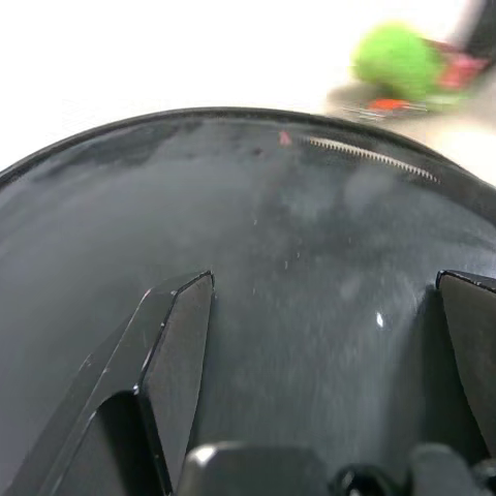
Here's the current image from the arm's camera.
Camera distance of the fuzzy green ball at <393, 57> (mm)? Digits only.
161

